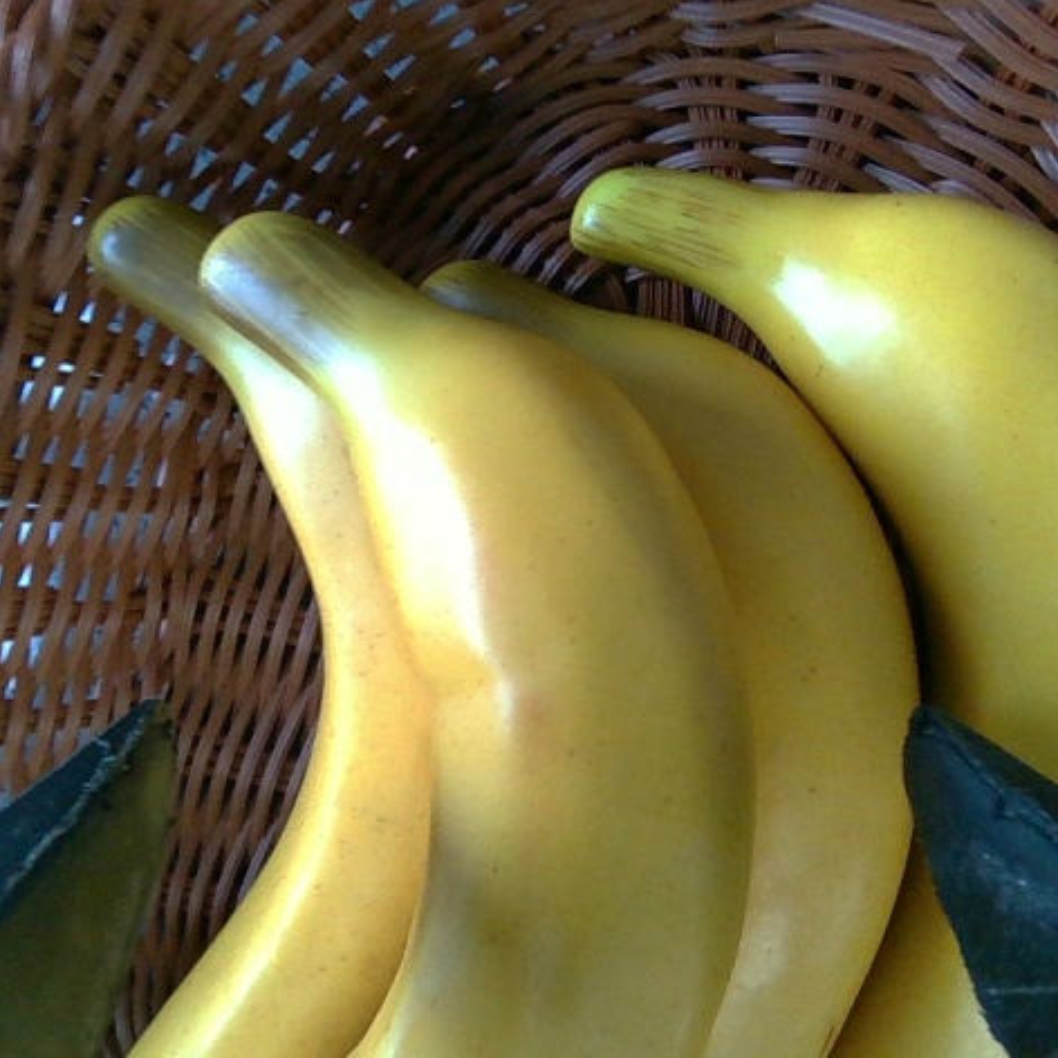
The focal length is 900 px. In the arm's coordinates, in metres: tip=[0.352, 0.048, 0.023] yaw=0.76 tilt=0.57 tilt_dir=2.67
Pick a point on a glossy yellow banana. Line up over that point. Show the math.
Glossy yellow banana: at (996, 384)
Going straight down, the gripper lands at: (536, 730)
Offset right in the picture ≈ 0.053 m
Offset up in the picture ≈ 0.041 m
Picture right, in the arm's axes = (cos(yaw), sin(yaw)) = (cos(0.76), sin(0.76)) = (0.725, 0.689)
Picture up, in the arm's axes = (-sin(yaw), cos(yaw)) = (-0.689, 0.725)
Move = offset right · picture right + offset up · picture up = 0.053 · (0.725, 0.689) + 0.041 · (-0.689, 0.725) = (0.010, 0.066) m
Target = tip + move = (0.352, 0.048) + (0.010, 0.066) = (0.362, 0.114) m
Distance to move = √(0.010² + 0.066²) = 0.067 m
Lined up before the move (within 0.02 m)? 0.067 ≥ 0.02, so no
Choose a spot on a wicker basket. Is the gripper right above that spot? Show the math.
Wicker basket: at (50, 541)
Going straight down, the gripper lands at: (536, 730)
Offset right in the picture ≈ -0.093 m
Offset up in the picture ≈ 0.020 m
Picture right, in the arm's axes = (cos(yaw), sin(yaw)) = (cos(0.76), sin(0.76)) = (0.725, 0.689)
Picture up, in the arm's axes = (-sin(yaw), cos(yaw)) = (-0.689, 0.725)
Move = offset right · picture right + offset up · picture up = -0.093 · (0.725, 0.689) + 0.020 · (-0.689, 0.725) = (-0.081, -0.050) m
Target = tip + move = (0.352, 0.048) + (-0.081, -0.050) = (0.271, -0.002) m
Distance to move = √((-0.081)² + (-0.050)²) = 0.095 m
Lined up (within 0.02 m)? 0.095 ≥ 0.02, so no
